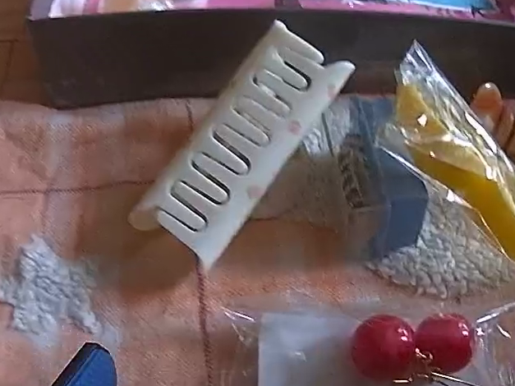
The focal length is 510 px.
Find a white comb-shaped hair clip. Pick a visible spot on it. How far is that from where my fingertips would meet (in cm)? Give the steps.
Where the fingertips would meet: at (312, 345), depth ≈ 13.1 cm
White comb-shaped hair clip: at (211, 188), depth ≈ 13.5 cm
Forward = object depth - fingertip depth = 13.5 - 13.1 = 0.4 cm
Right of the fingertips ≈ -2.7 cm
Down from the fingertips ≈ -4.2 cm
Distance = √(forward² + right² + down²) = √(0.4² + (-2.7)² + (-4.2)²) = 5.0 cm
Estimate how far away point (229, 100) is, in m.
0.14
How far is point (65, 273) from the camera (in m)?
0.14
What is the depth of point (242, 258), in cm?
15.3
